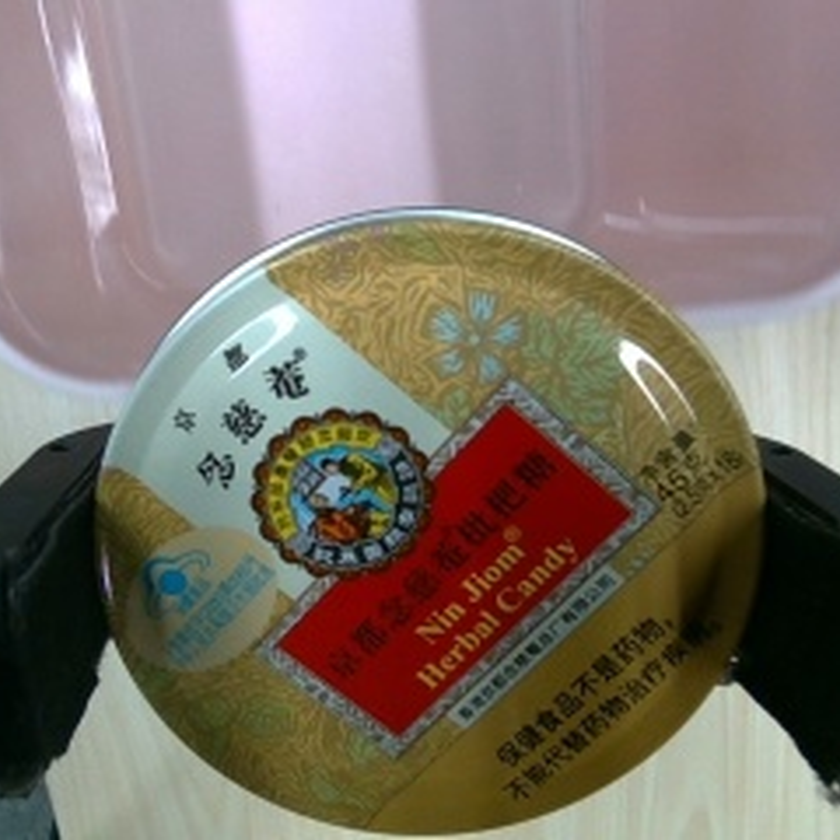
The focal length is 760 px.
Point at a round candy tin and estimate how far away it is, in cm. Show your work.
Pixel: (428, 484)
Opposite edges: (99, 521), (757, 521)
Apparent size = 757 - 99 = 658 px
Real size ≈ 6.2 cm
Distance from the camera = focal length × real size / apparent size = 760 × 6.2 / 658 = 7.2 cm
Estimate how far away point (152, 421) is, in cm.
6.9
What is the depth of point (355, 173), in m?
0.238
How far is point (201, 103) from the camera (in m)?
0.230
